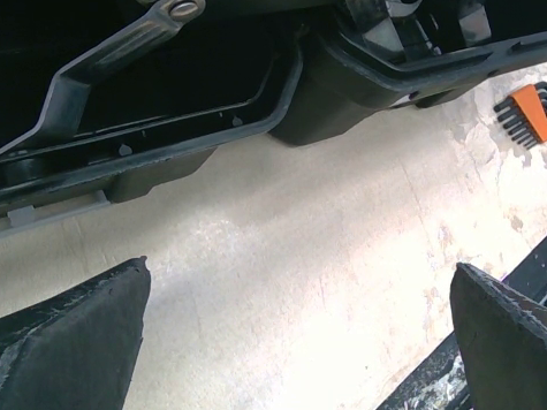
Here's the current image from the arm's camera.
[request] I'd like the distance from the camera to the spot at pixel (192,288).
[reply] 25.8 centimetres.
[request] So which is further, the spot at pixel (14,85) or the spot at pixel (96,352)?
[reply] The spot at pixel (14,85).
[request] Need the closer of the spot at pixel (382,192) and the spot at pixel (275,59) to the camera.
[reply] The spot at pixel (275,59).
